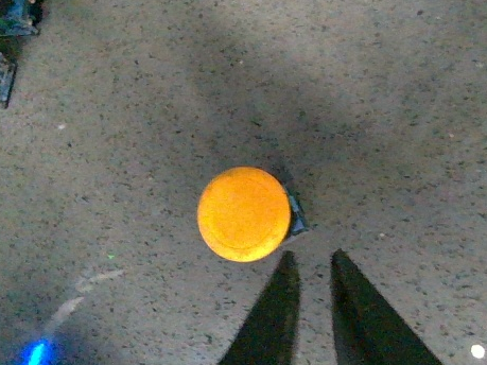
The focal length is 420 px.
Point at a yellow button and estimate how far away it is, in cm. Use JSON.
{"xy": [244, 210], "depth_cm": 16.7}
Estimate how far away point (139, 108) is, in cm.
26.5
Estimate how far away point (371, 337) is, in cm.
7.0
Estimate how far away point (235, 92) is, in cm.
25.7
